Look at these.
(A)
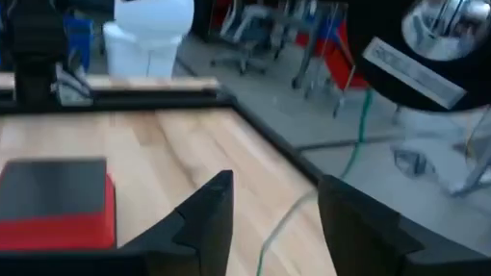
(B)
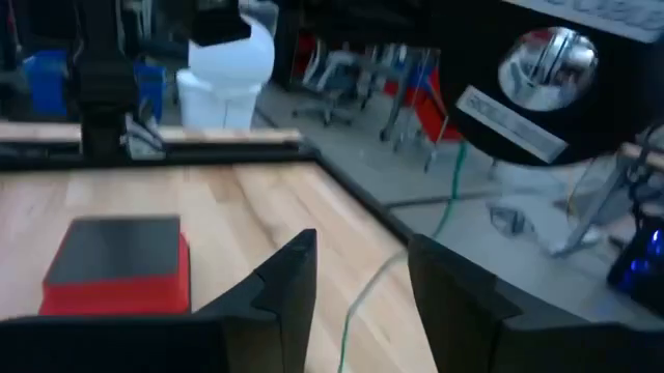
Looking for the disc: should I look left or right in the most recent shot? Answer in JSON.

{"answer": "right"}

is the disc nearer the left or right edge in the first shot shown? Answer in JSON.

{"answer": "right"}

